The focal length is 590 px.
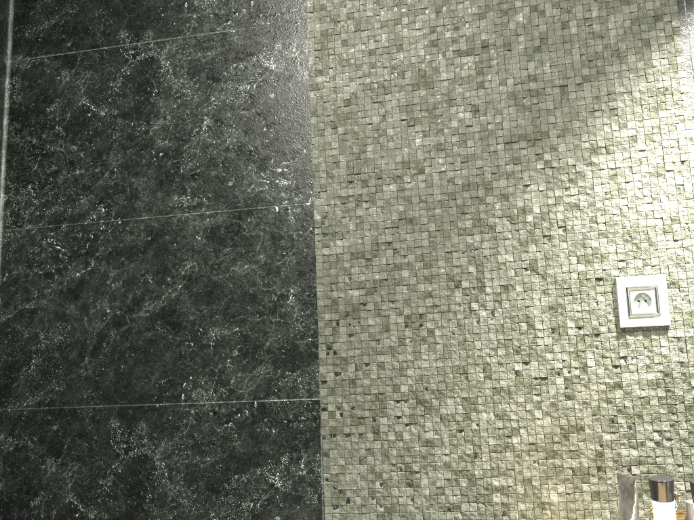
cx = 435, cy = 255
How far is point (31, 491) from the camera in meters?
1.73

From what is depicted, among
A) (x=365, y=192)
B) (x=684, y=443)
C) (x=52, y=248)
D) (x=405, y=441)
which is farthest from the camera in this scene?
(x=52, y=248)

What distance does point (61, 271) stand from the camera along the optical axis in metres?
1.80

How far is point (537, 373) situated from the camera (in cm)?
153

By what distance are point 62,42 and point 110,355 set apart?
102 centimetres

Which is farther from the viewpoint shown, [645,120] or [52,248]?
[52,248]

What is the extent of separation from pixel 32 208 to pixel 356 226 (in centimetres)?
105

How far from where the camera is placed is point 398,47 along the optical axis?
5.61 ft

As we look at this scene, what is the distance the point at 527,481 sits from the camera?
4.92 ft

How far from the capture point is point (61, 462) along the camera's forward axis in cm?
172

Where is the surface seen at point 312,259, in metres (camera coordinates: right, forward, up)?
(-0.35, 1.67, -0.01)

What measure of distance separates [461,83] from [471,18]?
0.20 metres

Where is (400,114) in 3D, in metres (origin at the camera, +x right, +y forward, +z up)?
(-0.10, 1.68, 0.40)

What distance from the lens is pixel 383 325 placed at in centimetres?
161

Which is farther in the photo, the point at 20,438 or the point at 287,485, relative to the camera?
the point at 20,438

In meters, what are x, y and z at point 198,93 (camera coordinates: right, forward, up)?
(-0.72, 1.80, 0.50)

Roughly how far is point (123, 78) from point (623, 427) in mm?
1787

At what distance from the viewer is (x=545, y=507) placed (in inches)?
58.4

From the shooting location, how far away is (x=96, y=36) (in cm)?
189

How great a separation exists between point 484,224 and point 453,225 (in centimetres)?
9

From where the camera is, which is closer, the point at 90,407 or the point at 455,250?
the point at 455,250

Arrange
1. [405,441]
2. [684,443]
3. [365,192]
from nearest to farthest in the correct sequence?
1. [684,443]
2. [405,441]
3. [365,192]

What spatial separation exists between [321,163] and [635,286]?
925 millimetres
